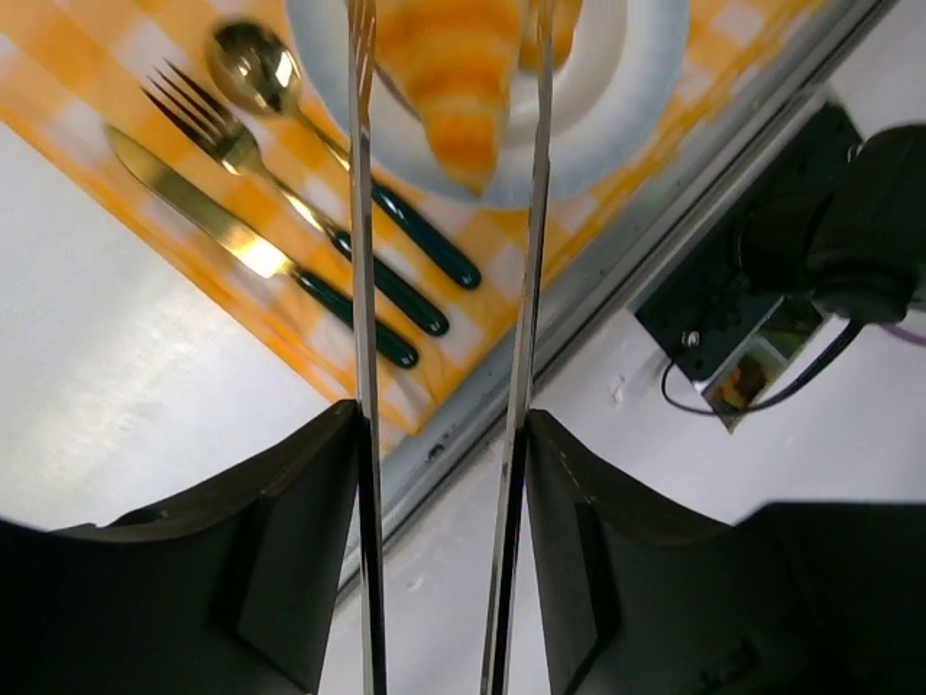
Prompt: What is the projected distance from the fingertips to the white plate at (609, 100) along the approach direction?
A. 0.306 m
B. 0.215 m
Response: B

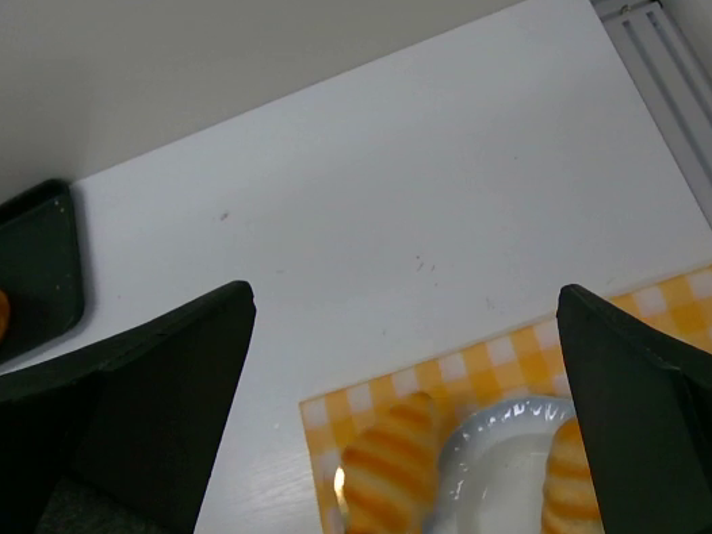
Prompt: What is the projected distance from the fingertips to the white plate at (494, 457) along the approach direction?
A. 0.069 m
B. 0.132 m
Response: A

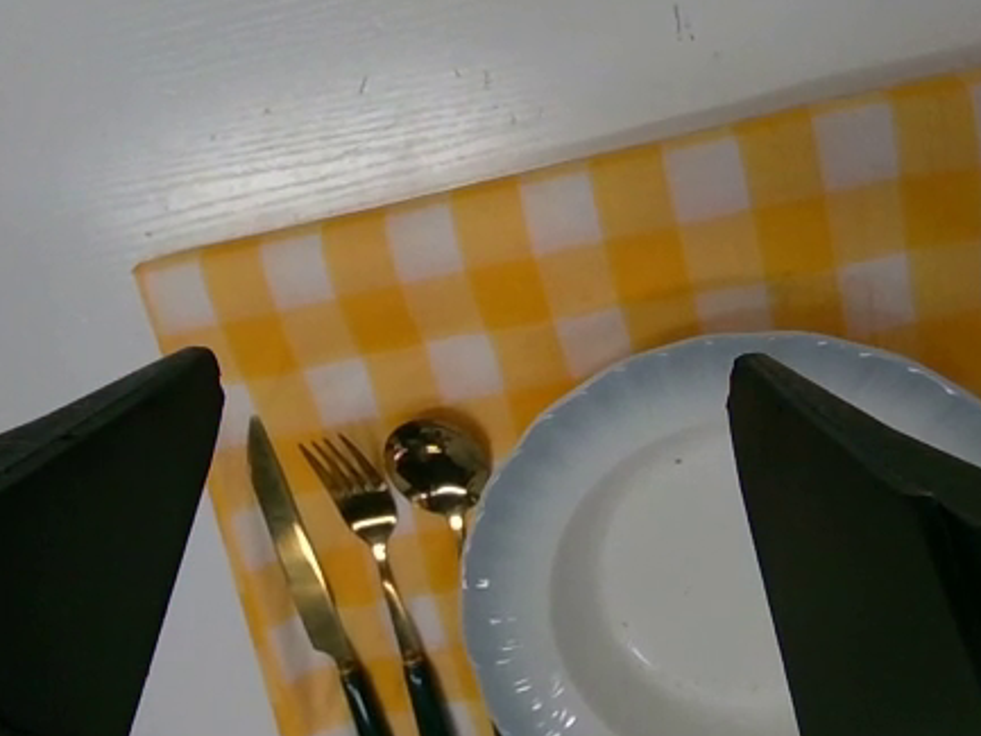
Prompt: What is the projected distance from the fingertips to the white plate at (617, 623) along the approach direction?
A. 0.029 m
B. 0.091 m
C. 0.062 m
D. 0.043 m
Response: A

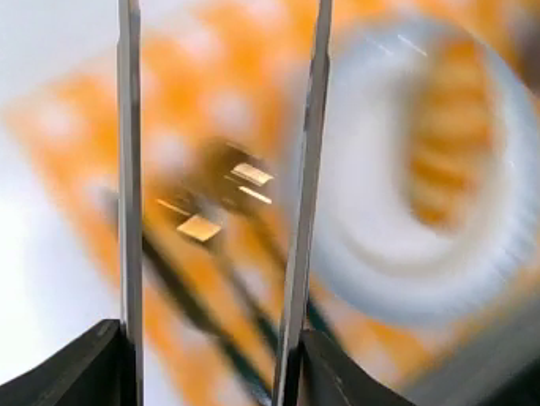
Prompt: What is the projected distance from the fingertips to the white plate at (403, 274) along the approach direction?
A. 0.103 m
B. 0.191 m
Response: B

